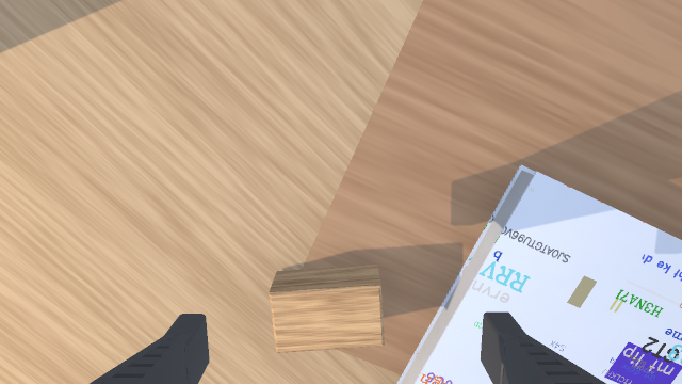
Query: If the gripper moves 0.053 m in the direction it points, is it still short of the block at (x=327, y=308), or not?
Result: no
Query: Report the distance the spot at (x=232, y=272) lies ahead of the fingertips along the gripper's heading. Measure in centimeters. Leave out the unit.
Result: 6.6
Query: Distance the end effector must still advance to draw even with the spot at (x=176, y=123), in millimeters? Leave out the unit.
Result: 65
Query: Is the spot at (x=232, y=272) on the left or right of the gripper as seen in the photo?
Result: left
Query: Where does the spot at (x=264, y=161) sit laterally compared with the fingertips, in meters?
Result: 0.038 to the left
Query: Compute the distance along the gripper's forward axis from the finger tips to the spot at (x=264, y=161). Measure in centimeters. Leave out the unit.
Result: 6.5
